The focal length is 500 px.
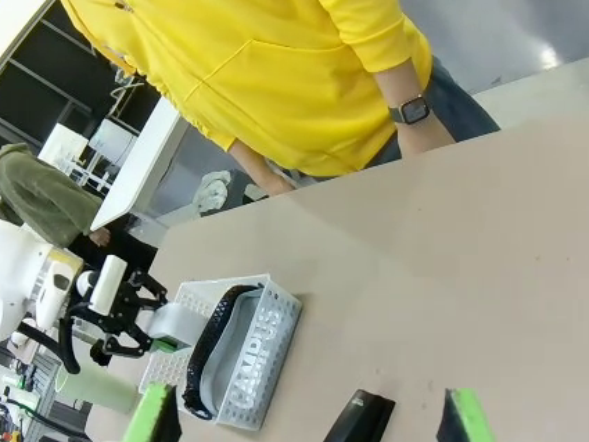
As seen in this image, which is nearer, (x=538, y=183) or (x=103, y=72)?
(x=538, y=183)

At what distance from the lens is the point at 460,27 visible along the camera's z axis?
2262 mm

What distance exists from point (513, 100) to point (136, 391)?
1631 millimetres

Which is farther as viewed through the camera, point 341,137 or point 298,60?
point 341,137

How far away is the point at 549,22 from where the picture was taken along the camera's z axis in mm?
1794

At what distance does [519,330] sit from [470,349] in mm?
55

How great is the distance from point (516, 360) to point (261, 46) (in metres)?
0.527

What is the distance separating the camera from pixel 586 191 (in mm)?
442

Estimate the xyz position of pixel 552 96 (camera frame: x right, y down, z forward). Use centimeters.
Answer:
(92.9, -45.5, 161.6)

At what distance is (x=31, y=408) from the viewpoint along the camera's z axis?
2132 mm

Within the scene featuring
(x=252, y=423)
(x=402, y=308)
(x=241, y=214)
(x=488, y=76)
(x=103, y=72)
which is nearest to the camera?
(x=402, y=308)

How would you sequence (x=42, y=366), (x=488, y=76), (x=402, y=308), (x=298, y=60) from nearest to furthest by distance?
(x=402, y=308) → (x=298, y=60) → (x=488, y=76) → (x=42, y=366)

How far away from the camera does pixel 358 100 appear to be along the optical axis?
76.8 centimetres

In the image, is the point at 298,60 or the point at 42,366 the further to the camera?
the point at 42,366

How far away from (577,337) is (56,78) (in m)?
5.133

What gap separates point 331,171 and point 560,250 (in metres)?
0.509

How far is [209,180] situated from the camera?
2460 mm

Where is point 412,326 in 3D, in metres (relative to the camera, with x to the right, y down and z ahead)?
(0.131, 0.116, 0.539)

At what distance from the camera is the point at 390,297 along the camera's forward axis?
23.15 inches

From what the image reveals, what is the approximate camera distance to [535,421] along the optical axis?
0.368 metres

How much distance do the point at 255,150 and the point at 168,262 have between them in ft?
1.560

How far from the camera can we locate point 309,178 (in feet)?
3.301

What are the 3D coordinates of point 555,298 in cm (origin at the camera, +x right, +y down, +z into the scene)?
(24.0, 6.9, 41.7)
